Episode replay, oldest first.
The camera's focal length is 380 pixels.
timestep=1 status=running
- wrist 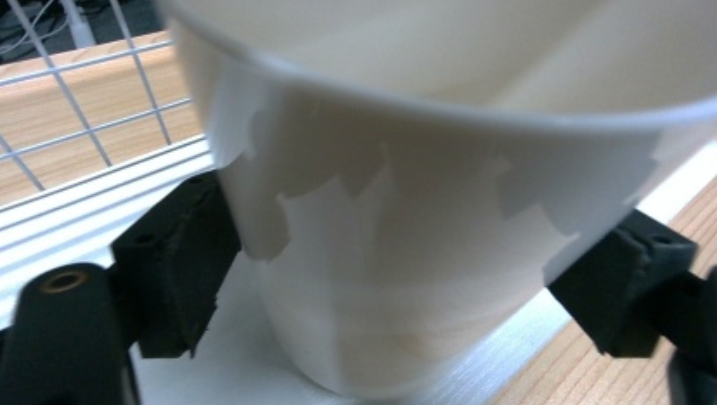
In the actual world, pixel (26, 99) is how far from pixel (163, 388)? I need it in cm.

Roughly 19.1 centimeters.

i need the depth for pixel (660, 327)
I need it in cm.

It's 7.1 centimeters away.

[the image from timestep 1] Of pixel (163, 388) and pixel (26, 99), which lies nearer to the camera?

That would be pixel (163, 388).

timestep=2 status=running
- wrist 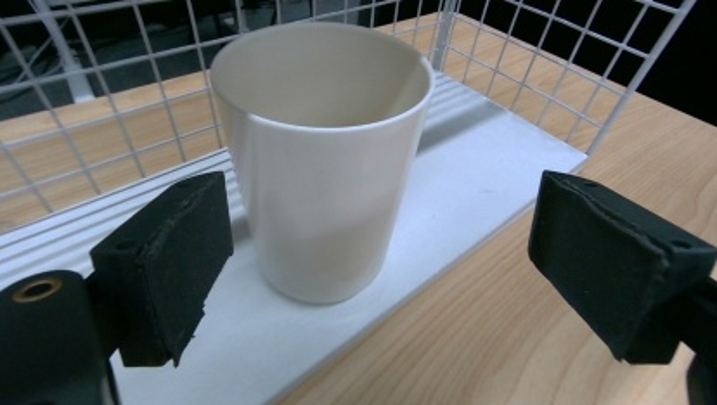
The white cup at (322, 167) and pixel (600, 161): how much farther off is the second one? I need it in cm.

Pixel (600, 161) is farther by 19.2 centimeters.

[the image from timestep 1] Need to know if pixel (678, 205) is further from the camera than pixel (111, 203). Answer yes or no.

Yes

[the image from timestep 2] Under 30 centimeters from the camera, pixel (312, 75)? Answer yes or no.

Yes

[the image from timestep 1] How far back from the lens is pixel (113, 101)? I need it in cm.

About 20.7 centimeters from the camera.

